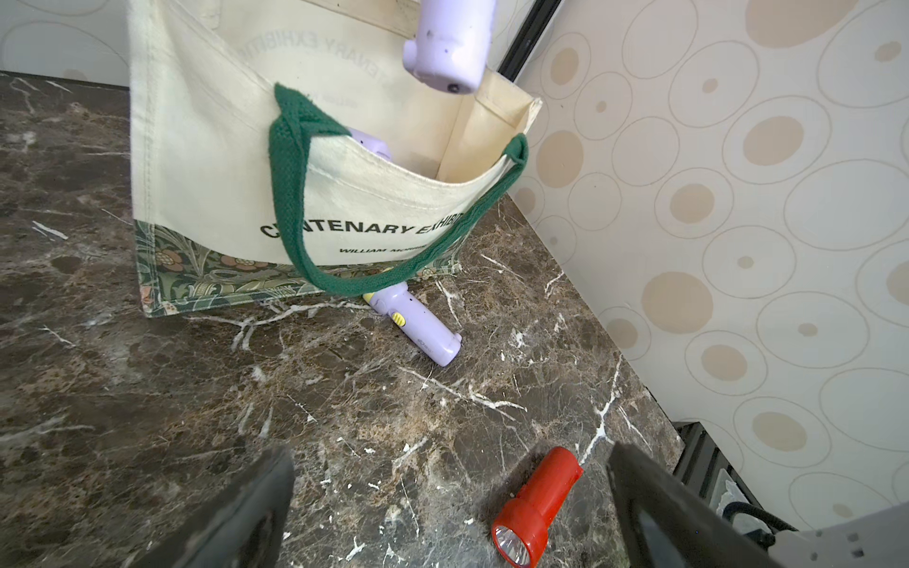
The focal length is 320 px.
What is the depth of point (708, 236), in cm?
50.2
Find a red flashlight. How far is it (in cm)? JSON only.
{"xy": [522, 523], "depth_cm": 28.0}
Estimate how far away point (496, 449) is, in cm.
35.1
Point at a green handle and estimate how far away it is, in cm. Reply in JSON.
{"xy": [301, 123], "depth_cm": 14.3}
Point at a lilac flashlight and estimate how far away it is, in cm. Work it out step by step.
Location: (446, 54)
Endpoints: (413, 39), (489, 48)
Span in pixels = √((489 − 413)² + (48 − 39)²) = 77 px
Physical span ≈ 3.7 cm
Distance from the camera = focal length × physical span / span in pixels = 320 × 3.7 / 77 = 15.4 cm
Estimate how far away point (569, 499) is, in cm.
36.2
